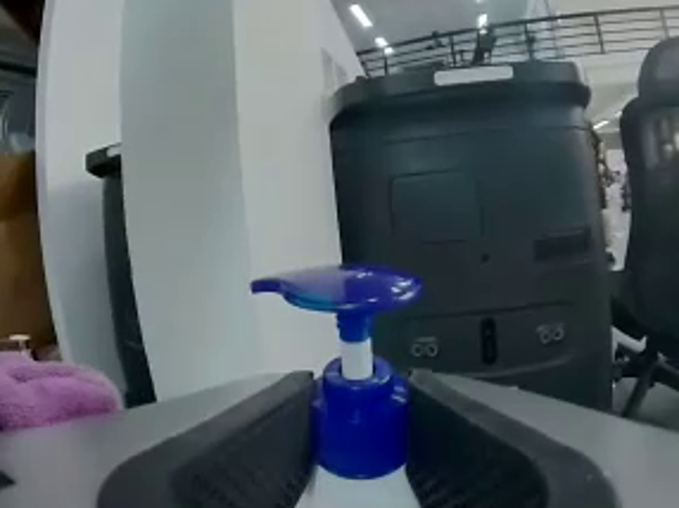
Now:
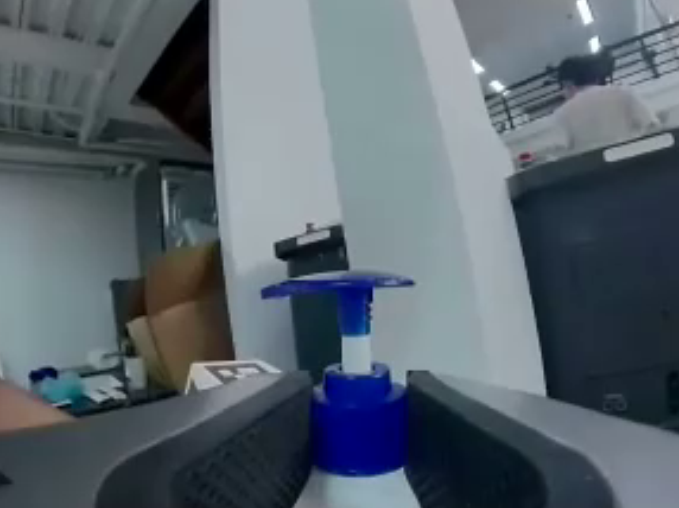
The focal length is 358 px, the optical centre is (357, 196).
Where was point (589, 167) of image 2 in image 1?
[417, 89]
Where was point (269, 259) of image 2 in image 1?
[82, 175]
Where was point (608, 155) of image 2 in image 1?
[439, 78]
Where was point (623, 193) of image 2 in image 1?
[452, 127]
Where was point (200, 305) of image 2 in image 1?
[11, 226]
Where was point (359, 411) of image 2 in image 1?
on the gripper
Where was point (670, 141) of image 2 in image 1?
[509, 73]
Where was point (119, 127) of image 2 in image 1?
out of view
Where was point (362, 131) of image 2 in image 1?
[151, 5]
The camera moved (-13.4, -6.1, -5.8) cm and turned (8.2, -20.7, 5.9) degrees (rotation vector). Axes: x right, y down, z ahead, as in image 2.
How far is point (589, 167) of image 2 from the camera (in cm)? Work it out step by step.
Same point in image 1: (417, 89)
Lens distortion: too large to triangulate
Estimated depth ~ 56.4 cm
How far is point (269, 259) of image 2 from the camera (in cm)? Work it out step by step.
Same point in image 1: (82, 175)
Lens distortion: too large to triangulate
Estimated depth ~ 129.6 cm
